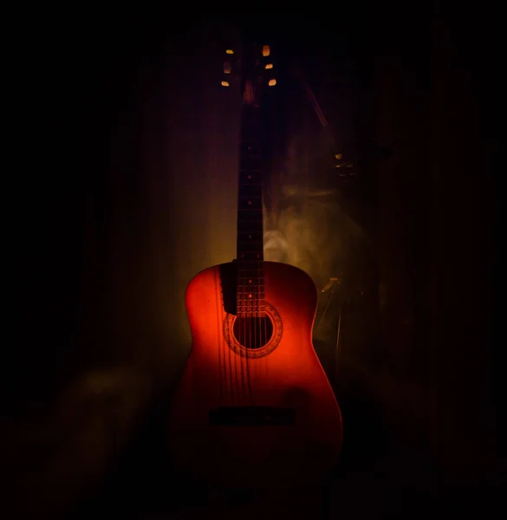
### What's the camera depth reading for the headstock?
approximately 984 mm

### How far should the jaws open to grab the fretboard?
approximately 52 mm

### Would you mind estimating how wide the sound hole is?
approximately 91 mm

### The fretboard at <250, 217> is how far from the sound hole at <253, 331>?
approximately 264 mm

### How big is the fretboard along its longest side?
approximately 483 mm

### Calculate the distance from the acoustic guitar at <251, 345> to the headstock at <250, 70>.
approximately 638 mm

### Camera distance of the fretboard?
approximately 976 mm

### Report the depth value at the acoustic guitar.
approximately 982 mm

